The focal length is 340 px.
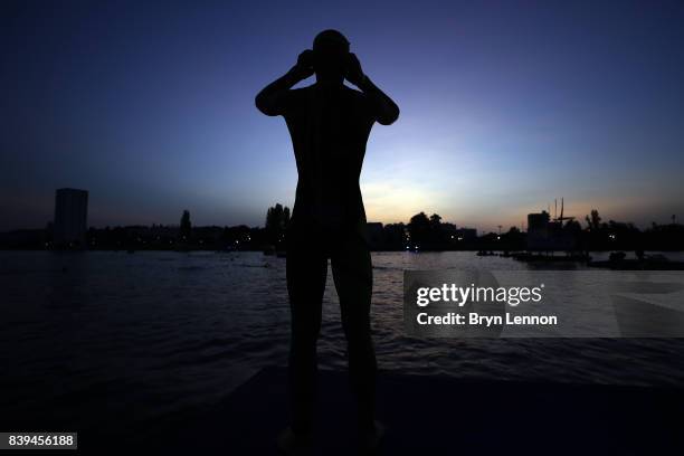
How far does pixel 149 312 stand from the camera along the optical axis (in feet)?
50.8

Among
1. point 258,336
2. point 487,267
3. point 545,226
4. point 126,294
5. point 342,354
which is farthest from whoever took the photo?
point 545,226

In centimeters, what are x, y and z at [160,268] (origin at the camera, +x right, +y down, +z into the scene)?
(-2984, 670, 5562)

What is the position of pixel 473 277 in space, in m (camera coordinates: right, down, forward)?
(15.76, 5.97, 40.62)

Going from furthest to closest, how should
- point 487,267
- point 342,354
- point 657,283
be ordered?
point 487,267
point 657,283
point 342,354

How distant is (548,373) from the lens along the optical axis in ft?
22.1

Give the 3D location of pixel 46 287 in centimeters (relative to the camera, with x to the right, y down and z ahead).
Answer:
(-2490, 504, 2852)

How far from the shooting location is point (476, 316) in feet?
49.6

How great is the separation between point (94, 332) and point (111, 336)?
1352 millimetres

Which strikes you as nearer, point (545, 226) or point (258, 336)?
point (258, 336)

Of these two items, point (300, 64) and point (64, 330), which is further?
point (64, 330)

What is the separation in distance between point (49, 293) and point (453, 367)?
29.4 meters

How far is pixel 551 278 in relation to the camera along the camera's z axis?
36.2 meters

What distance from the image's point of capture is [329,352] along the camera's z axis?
8227mm

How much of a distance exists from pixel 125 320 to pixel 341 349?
33.4ft

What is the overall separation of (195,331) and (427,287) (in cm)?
2235

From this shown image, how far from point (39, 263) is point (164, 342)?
92.7 m

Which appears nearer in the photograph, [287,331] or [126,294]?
[287,331]

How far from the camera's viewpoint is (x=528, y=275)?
43.5m

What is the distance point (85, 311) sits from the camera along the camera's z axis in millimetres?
16422

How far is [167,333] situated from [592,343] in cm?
1275

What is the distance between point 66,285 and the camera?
3014cm

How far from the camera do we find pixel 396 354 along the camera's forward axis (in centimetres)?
821
